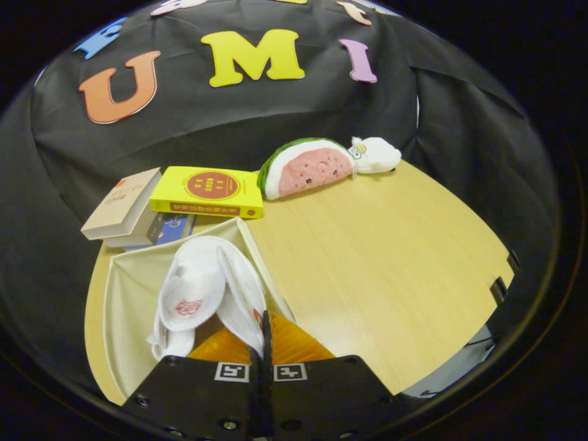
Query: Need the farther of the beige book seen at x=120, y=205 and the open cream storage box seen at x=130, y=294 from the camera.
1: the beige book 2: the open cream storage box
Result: 1
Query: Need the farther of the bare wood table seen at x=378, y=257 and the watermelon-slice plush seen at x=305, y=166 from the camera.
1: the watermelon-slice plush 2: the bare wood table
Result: 1
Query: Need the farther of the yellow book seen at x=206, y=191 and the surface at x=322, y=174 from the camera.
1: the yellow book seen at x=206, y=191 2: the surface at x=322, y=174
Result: 2
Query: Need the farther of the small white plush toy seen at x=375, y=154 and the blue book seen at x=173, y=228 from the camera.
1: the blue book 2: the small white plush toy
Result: 2
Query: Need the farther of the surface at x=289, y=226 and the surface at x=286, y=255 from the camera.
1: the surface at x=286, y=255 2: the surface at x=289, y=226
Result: 2
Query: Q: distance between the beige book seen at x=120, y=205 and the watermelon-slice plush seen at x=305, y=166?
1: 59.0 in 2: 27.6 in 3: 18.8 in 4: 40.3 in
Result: 3
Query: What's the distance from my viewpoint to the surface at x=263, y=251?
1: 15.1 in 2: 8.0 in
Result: 1
